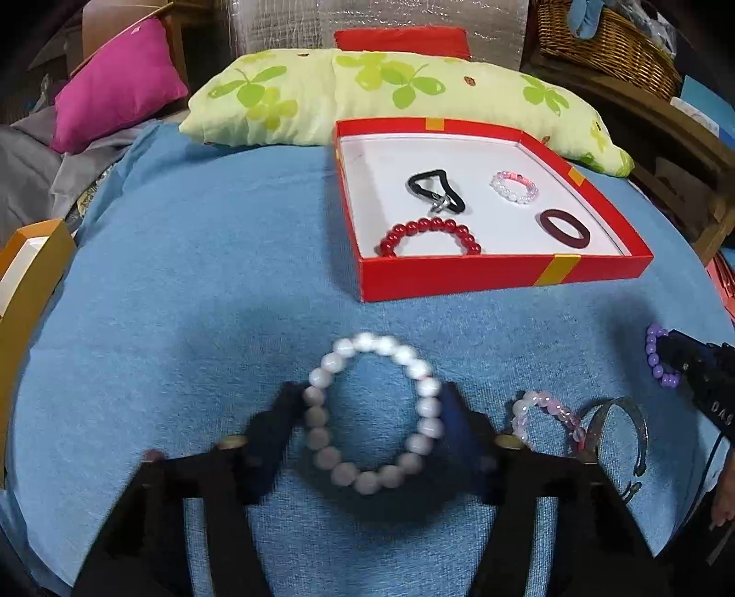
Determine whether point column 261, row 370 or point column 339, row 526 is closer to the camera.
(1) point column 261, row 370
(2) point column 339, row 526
(2)
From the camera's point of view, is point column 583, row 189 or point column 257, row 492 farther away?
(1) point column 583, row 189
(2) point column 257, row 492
(1)
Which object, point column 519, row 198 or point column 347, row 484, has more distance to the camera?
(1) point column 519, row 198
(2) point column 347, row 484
(1)
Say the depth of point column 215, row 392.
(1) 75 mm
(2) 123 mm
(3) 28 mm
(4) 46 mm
(2)
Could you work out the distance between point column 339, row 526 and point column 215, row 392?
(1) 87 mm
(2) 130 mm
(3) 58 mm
(1)
